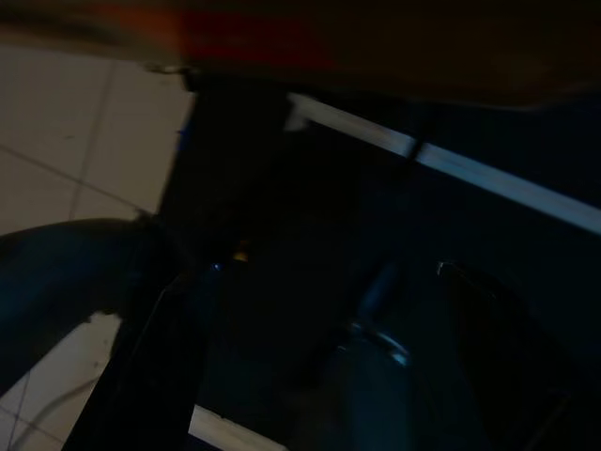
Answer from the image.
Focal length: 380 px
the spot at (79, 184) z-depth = 74.4 centimetres
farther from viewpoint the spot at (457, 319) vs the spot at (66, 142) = The spot at (66, 142)
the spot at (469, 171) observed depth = 57.4 centimetres
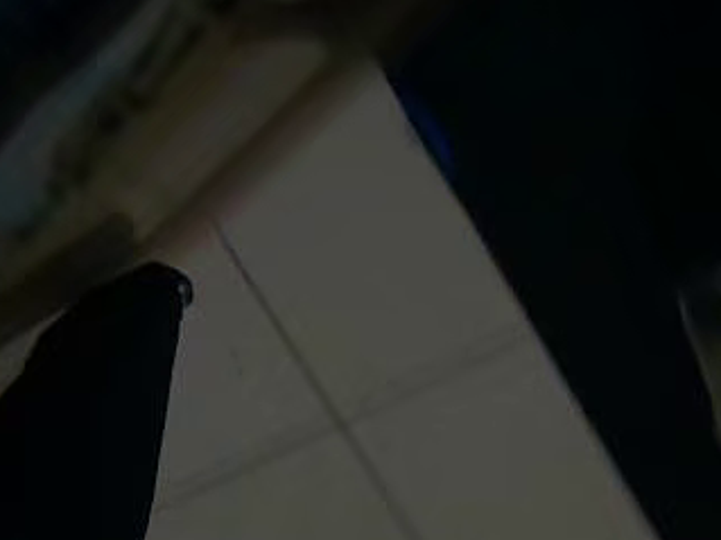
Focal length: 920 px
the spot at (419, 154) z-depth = 63.2 centimetres
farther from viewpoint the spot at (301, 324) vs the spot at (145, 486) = The spot at (301, 324)
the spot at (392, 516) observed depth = 74.6 centimetres
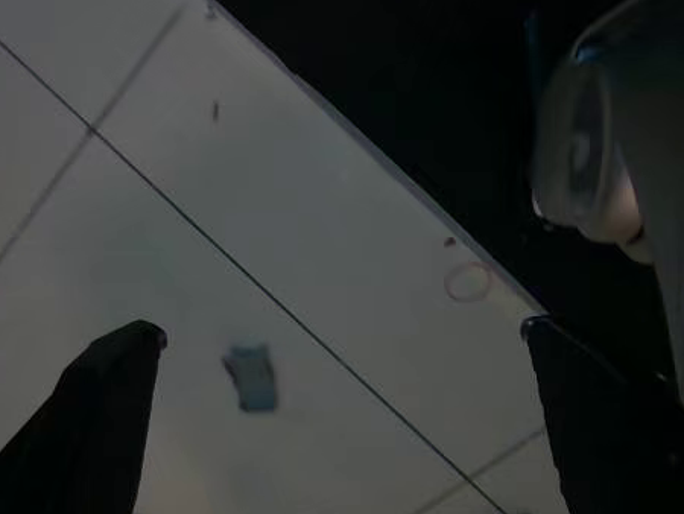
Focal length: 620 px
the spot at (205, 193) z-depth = 62.4 centimetres
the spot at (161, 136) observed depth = 61.6 centimetres
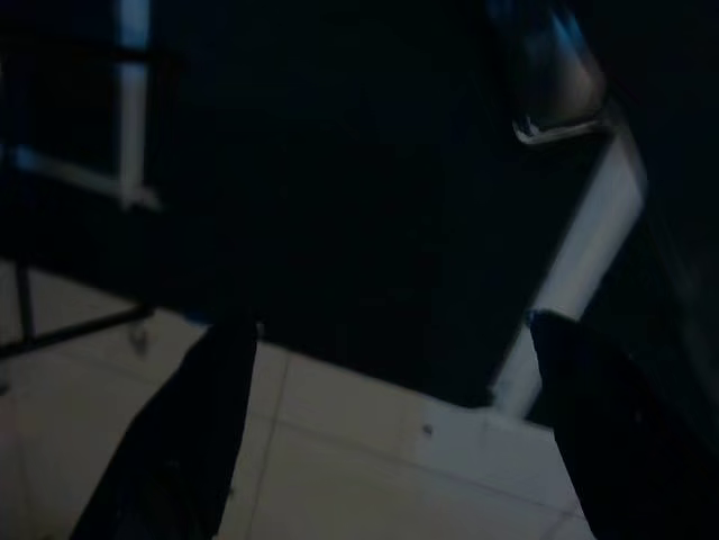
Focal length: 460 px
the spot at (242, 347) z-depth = 9.4 centimetres
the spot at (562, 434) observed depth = 8.9 centimetres
